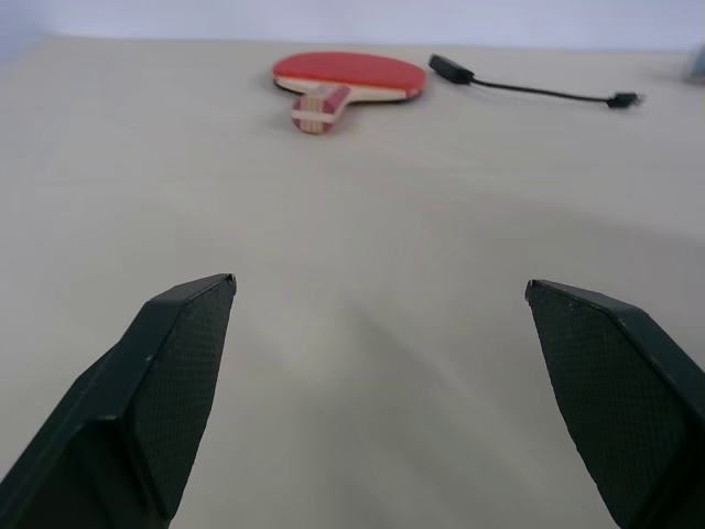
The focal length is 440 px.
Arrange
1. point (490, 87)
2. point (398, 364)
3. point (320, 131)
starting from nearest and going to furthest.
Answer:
point (398, 364) → point (320, 131) → point (490, 87)

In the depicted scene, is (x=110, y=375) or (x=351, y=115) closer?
(x=110, y=375)

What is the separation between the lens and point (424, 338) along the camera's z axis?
15.1 centimetres

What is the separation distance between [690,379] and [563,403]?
0.027 m

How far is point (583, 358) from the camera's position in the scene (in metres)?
0.079

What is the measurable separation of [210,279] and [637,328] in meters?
0.082

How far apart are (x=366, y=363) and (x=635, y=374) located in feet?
0.284

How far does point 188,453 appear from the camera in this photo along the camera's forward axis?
7.3 cm

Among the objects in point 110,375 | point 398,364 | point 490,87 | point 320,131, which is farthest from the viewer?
point 490,87

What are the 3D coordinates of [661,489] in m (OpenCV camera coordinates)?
(0.044, 0.032, 0.060)

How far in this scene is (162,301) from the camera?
7.5cm

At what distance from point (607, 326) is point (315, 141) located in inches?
9.64

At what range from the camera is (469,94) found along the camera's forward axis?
0.403 m

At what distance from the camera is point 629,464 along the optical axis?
0.066m

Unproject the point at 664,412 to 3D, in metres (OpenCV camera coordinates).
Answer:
(0.044, 0.021, 0.060)

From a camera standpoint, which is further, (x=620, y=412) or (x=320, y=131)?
(x=320, y=131)

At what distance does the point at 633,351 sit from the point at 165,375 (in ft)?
0.236

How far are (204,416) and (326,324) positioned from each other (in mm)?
76

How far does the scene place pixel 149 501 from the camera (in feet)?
0.209

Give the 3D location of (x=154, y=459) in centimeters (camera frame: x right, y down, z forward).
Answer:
(-2.9, 2.8, 6.2)

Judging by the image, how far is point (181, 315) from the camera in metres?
0.071

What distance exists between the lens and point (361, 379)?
136mm

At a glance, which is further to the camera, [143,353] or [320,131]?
[320,131]
